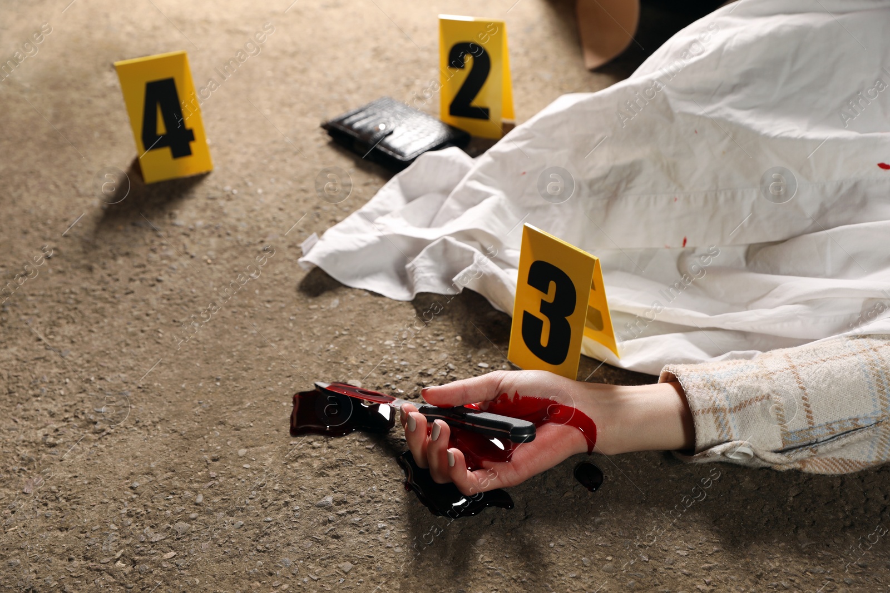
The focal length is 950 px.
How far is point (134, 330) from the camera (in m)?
0.78
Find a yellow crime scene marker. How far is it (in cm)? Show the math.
Position in the image: (557, 306)
Endpoints: (552, 235), (559, 373)
Size in the image = sqrt((559 - 552)**2 + (373 - 235)**2) = 138 px
Physical size ~ 9.7 cm
Distance from the camera = focal length * physical size / size in the image = 950 * 9.7 / 138 = 66.8 cm
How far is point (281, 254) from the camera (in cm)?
86.4
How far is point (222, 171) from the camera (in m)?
0.99
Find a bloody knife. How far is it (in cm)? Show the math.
Position in the image: (447, 413)
Endpoints: (315, 383), (534, 435)
Size in the image = sqrt((534 - 315)**2 + (435 - 383)**2) = 225 px
Physical size ~ 14.6 cm
Distance from the camera = focal length * physical size / size in the image = 950 * 14.6 / 225 = 61.6 cm
